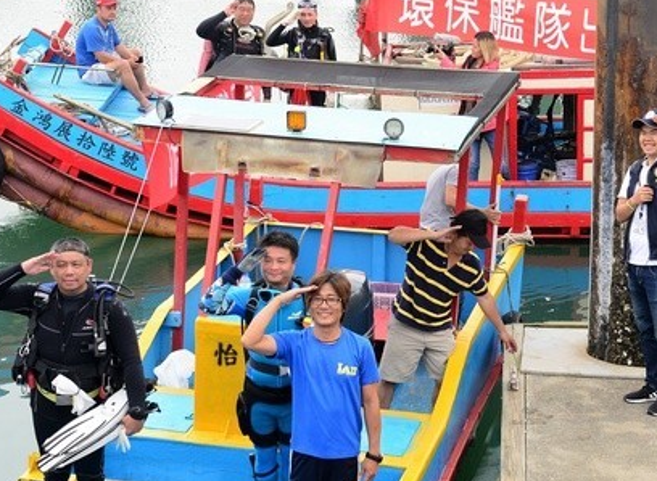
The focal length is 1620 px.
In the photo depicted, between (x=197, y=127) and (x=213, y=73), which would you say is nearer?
(x=197, y=127)

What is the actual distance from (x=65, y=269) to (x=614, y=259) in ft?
11.1

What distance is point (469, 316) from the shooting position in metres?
10.4

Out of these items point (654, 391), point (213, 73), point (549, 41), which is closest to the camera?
point (654, 391)

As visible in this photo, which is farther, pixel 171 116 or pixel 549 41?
pixel 549 41

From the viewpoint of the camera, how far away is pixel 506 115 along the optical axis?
10.7 meters

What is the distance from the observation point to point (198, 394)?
8083 millimetres

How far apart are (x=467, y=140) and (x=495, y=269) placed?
2.31 m

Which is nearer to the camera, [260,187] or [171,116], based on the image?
[171,116]

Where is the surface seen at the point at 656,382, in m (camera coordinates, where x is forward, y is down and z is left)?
(8.27, 0.72, -1.67)

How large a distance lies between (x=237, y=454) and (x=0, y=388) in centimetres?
372

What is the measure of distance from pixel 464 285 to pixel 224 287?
1.25m

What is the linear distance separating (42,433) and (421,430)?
2062 mm

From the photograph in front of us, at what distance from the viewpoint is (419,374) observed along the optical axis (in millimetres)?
9104

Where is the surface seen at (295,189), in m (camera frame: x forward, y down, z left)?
(13.75, -0.44, 0.28)

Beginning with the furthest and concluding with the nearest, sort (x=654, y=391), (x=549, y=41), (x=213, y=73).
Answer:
(x=549, y=41) > (x=213, y=73) > (x=654, y=391)

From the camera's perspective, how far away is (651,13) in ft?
28.0

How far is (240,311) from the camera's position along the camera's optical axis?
26.4ft

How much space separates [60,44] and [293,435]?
10.3 metres

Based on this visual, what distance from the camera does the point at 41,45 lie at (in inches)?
641

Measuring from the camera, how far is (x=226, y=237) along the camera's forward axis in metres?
13.7

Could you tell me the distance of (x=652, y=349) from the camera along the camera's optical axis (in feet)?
27.0

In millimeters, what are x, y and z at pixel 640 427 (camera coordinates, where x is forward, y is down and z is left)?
(8014, 924, -1541)
